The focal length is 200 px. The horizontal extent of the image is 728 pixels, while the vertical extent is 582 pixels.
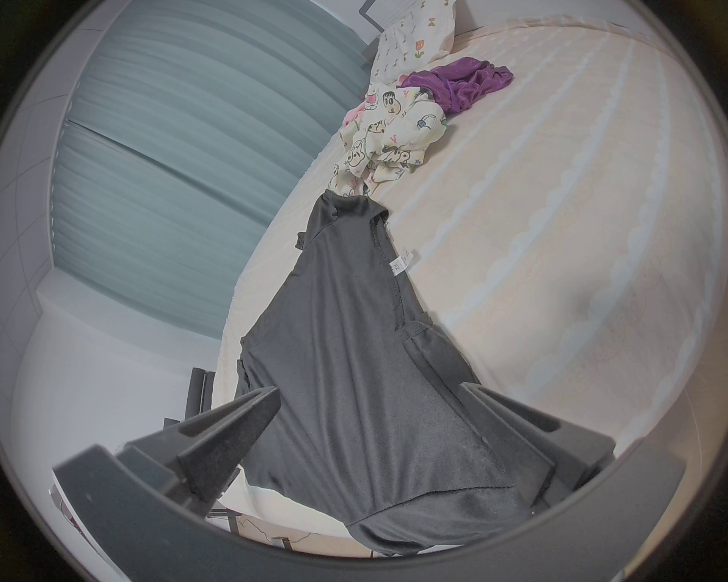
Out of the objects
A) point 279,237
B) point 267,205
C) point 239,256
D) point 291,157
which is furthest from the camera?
point 239,256

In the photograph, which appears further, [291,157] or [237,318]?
[291,157]

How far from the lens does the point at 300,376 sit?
10.73 inches

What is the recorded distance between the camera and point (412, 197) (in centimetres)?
24.8

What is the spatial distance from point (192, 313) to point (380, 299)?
256.4cm

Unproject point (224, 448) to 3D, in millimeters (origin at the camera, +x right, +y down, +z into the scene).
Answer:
(-48, 54, 47)

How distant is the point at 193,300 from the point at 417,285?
2450 millimetres

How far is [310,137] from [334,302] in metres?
1.489

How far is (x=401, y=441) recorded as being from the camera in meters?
0.134

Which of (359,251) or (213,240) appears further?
(213,240)

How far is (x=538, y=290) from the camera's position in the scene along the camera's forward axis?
0.363ft

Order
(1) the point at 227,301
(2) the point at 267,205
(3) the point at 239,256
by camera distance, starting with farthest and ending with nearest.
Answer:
(1) the point at 227,301, (3) the point at 239,256, (2) the point at 267,205

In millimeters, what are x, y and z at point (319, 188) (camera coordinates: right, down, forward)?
(-151, -350, 618)

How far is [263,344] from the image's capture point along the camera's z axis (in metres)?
0.426

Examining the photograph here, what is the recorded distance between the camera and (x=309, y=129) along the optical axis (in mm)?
1135

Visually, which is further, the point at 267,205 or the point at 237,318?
the point at 267,205

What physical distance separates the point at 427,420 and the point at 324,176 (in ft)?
2.464

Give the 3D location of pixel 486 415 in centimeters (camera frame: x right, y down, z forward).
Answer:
(4.9, 5.0, 6.3)

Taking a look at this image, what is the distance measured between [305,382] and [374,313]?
0.147 metres

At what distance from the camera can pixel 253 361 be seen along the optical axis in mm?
432

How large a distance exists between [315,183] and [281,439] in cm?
79.4

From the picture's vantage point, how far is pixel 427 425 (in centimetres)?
12.7

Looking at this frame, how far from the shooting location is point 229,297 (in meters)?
1.871
